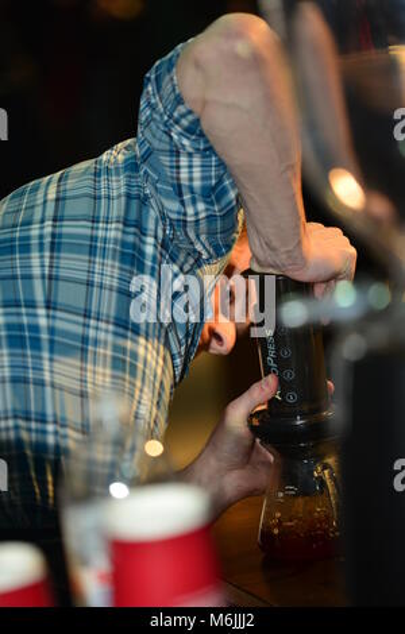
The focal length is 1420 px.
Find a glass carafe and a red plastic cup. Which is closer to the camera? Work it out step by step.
Glass carafe: pixel (301, 503), depth ≈ 151.8 cm
Red plastic cup: pixel (162, 548), depth ≈ 100.7 cm
Compare the depths: 100.7 < 151.8
Answer: red plastic cup
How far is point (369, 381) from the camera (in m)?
1.04
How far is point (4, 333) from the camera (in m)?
1.71
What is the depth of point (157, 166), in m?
1.67
